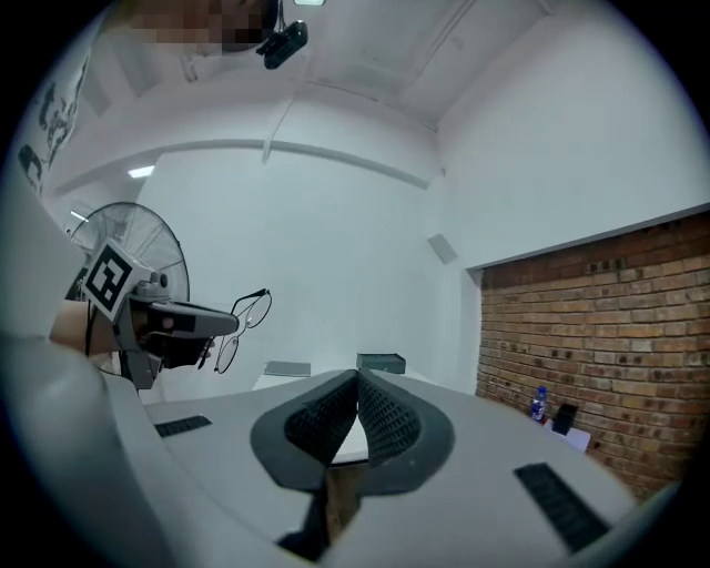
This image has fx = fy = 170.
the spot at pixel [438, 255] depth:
124.3 centimeters
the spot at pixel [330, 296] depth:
97.8 centimeters
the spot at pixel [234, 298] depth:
82.7 centimeters
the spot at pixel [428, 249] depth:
122.6 centimeters
